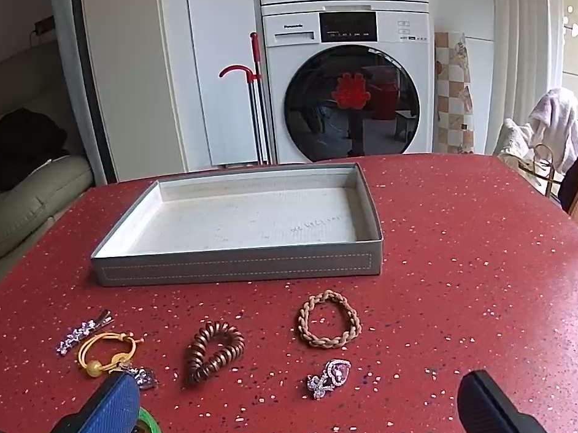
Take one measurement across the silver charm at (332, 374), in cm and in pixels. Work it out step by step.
True size: about 3.4 cm
Opposite edges: (308, 391), (350, 363)
Size in pixels = sqrt((350 - 308)^2 + (391 - 363)^2) = 50 px
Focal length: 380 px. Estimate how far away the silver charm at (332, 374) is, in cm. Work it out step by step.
Distance = focal length * true size / size in pixels = 380 * 3.4 / 50 = 25.8 cm
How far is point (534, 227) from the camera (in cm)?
39.4
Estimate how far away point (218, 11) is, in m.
1.104
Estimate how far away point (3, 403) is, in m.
0.237
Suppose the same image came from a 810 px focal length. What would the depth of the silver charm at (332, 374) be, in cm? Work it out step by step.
Distance = focal length * true size / size in pixels = 810 * 3.4 / 50 = 55.1 cm
